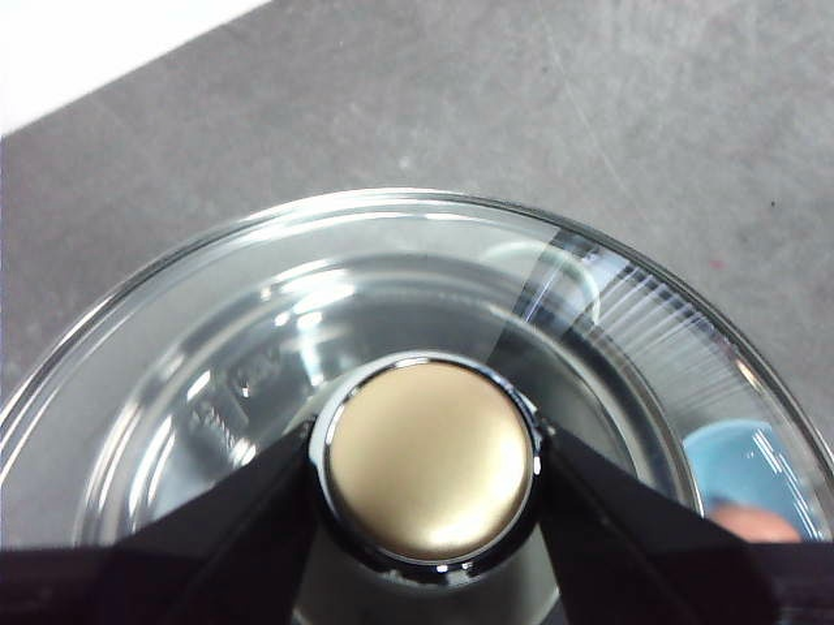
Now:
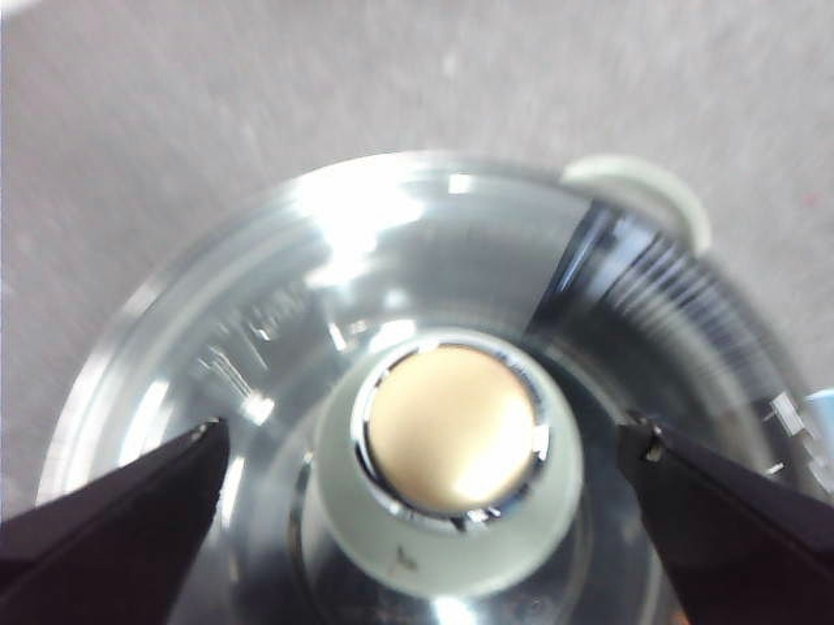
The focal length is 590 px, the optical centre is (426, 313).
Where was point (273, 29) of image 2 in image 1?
[252, 137]
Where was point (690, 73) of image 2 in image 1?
[608, 162]
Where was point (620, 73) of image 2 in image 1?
[550, 164]
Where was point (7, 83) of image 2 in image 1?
[15, 189]
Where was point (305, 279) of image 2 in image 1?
[281, 343]
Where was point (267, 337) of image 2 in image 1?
[248, 394]
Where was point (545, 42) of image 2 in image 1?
[485, 141]
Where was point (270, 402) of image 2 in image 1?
[251, 450]
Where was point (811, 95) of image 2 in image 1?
[712, 176]
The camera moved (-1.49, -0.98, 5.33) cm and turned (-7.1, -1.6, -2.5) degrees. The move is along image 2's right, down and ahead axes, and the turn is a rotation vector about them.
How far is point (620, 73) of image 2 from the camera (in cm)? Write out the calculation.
In image 1: (550, 164)
Lens distortion: small
With the camera's turn undone = (550, 164) rotated by (7.1, 1.6, 2.5) degrees = (581, 88)
Disparity in x = 581 − 620 = -39 px
Pixels from centre = 581 − 426 = 155 px
Depth = (focal length × move right − pixels from centre × move ahead) ÷ disparity = (590 × (-1.49) − 155 × 5.33) ÷ (-39) = (-879.1 − 826.15) ÷ (-39) = -1705.25 ÷ (-39) = 43.7 cm
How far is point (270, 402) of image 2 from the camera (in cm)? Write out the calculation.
In image 1: (251, 450)
Lens distortion: small
With the camera's turn undone = (251, 450) rotated by (7.1, 1.6, 2.5) degrees = (268, 367)
Disparity in y = 367 − 402 = -35 px
Pixels from centre = 367 − 313 = 54 px
Depth = (focal length × move down − pixels from centre × move ahead) ÷ disparity = (590 × (-0.98) − 54 × 5.33) ÷ (-35) = (-578.2 − 287.82) ÷ (-35) = -866.02 ÷ (-35) = 24.7 cm
